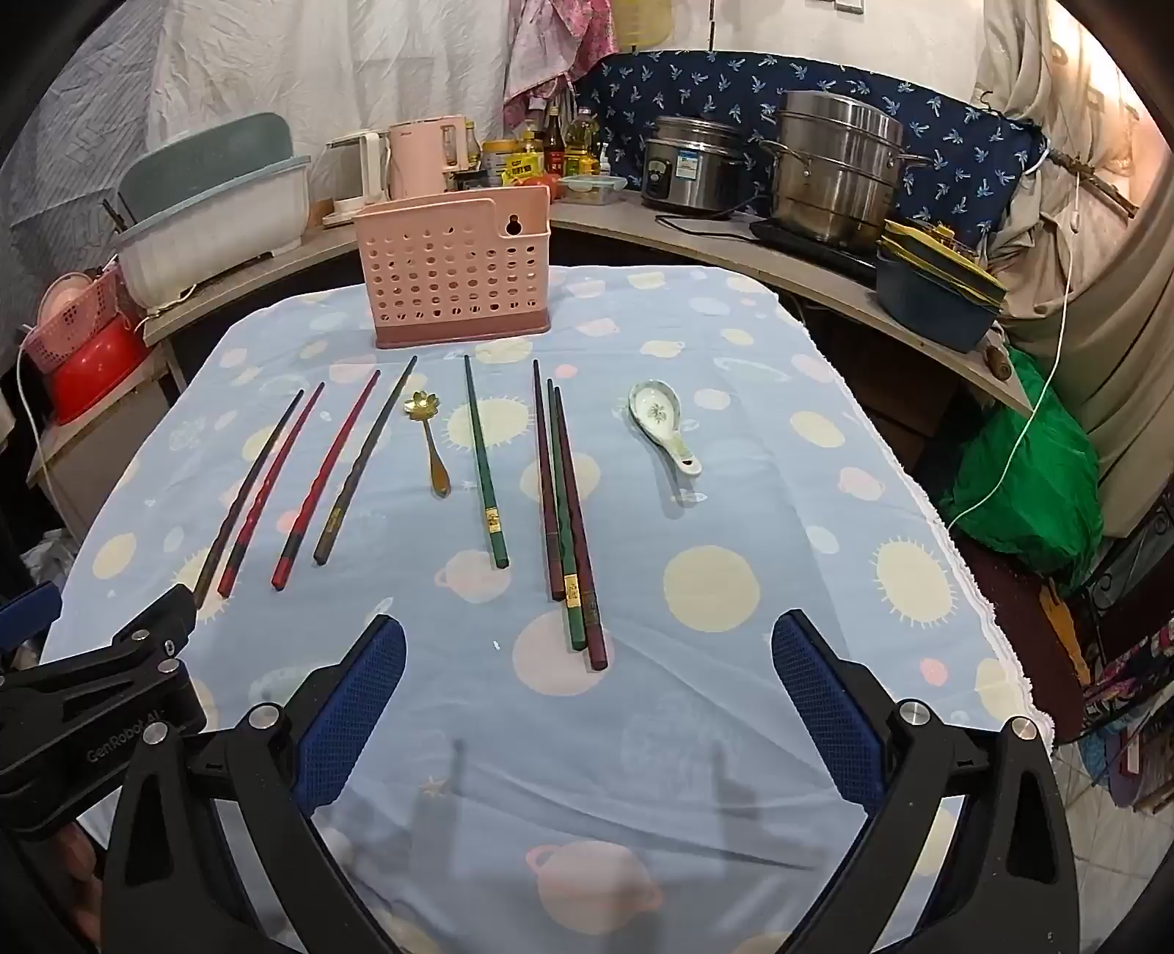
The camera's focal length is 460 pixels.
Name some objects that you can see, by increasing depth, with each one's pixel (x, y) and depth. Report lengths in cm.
1. chopstick: [596, 649], 20.1 cm
2. chopstick: [279, 578], 21.9 cm
3. chopstick: [571, 588], 22.7 cm
4. chopstick: [235, 558], 22.9 cm
5. chopstick: [329, 536], 24.6 cm
6. chopstick: [497, 540], 25.0 cm
7. chopstick: [548, 502], 27.3 cm
8. gold metal spoon: [422, 406], 33.6 cm
9. white ceramic spoon: [653, 404], 34.4 cm
10. pink plastic basket: [454, 266], 37.5 cm
11. stainless steel steamer pot: [841, 161], 57.1 cm
12. pink electric kettle: [422, 153], 78.2 cm
13. silver rice cooker: [696, 166], 84.6 cm
14. sauce bottle: [553, 145], 107.2 cm

